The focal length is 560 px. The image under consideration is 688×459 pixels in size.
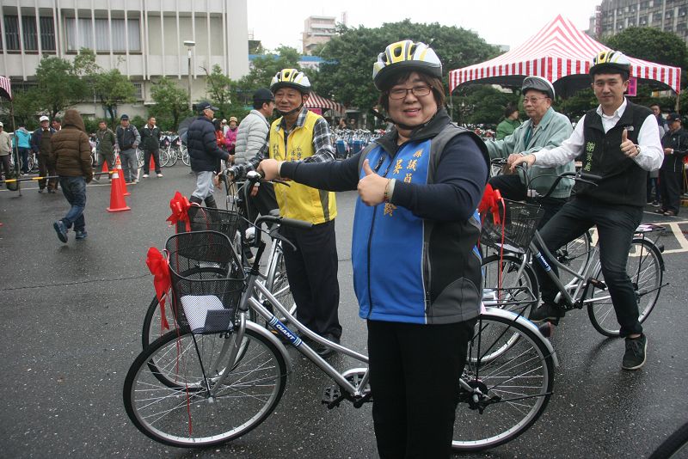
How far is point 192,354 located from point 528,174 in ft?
9.97

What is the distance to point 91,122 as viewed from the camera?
108 ft

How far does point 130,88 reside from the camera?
31.3 meters

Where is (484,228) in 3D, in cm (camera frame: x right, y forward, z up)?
(93, 371, 1)

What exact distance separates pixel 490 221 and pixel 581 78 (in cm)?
1192

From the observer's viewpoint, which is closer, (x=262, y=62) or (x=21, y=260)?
(x=21, y=260)

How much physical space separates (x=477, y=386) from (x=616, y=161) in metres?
1.90

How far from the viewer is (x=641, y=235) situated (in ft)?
13.9

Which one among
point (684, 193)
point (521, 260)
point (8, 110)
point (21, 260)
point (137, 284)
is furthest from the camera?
point (8, 110)

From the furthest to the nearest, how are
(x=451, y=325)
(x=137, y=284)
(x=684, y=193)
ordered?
(x=684, y=193) > (x=137, y=284) > (x=451, y=325)

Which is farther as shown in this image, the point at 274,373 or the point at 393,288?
the point at 274,373

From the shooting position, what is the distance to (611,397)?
3.46m

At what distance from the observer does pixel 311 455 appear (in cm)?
288

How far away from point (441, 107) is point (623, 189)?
6.99 feet

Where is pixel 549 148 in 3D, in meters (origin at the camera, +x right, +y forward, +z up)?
(1.57, 4.29, 0.62)

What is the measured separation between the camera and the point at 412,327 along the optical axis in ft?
6.77

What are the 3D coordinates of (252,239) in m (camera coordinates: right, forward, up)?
(-0.48, 2.91, -0.05)

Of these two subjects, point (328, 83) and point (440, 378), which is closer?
point (440, 378)

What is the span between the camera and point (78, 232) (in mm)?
8156

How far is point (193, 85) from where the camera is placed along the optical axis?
148 ft

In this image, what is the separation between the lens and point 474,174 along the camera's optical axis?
6.43 ft

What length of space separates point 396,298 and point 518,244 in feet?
6.21

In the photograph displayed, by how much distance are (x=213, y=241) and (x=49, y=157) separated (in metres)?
12.2
